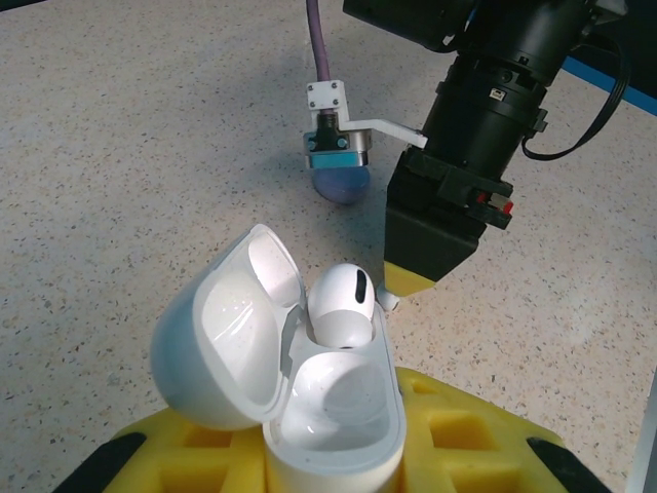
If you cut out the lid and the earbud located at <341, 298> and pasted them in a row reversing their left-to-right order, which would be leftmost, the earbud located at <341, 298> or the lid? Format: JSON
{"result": "the earbud"}
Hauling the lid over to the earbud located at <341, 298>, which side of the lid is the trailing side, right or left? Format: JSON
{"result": "left"}
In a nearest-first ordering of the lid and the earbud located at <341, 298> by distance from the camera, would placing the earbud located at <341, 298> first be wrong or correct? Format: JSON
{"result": "wrong"}
